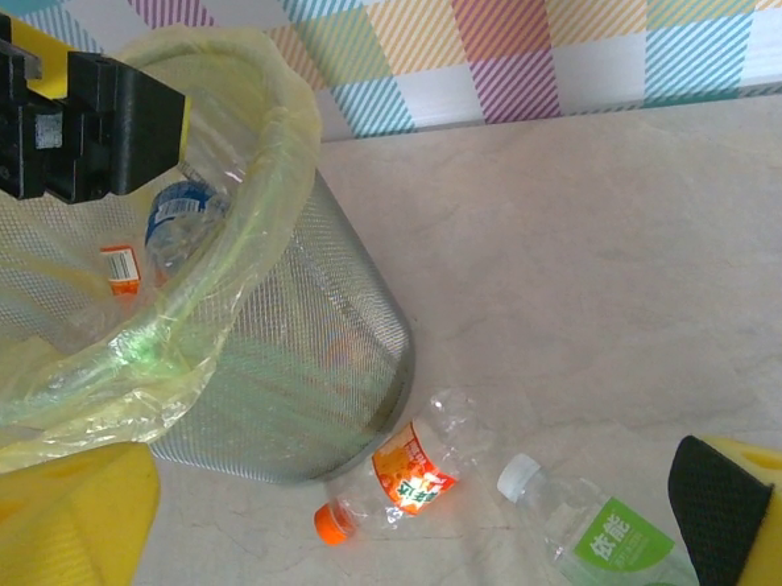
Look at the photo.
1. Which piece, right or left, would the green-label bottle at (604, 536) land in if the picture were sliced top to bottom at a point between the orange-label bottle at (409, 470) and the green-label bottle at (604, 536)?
right
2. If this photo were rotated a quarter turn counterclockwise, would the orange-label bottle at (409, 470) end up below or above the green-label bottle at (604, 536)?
below
